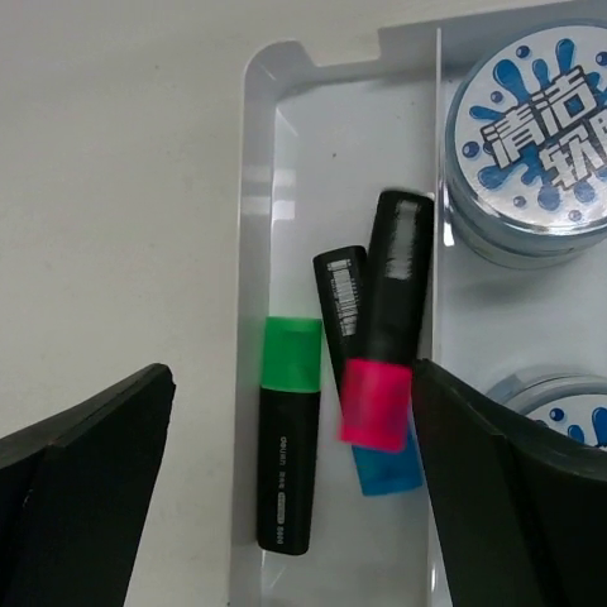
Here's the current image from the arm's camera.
<question>Quick check: width of the green cap located at x=294, y=340? Use a full sentence.</question>
<answer>The estimated width of the green cap located at x=294, y=340 is 0.025 m.</answer>
<question>Please compute the straight-line distance between the blue cap located at x=386, y=473 and the green cap located at x=294, y=340. Use a full sentence.</question>
<answer>Going straight from the blue cap located at x=386, y=473 to the green cap located at x=294, y=340 covers 0.068 m.</answer>
<question>Find the depth of the blue cap located at x=386, y=473. Use a full sentence.</question>
<answer>The distance between the lens and the blue cap located at x=386, y=473 is 0.211 m.</answer>
<question>From the camera, how far is the green cap located at x=294, y=340? Use a full sentence.</question>
<answer>The green cap located at x=294, y=340 has a depth from the camera of 0.217 m.</answer>
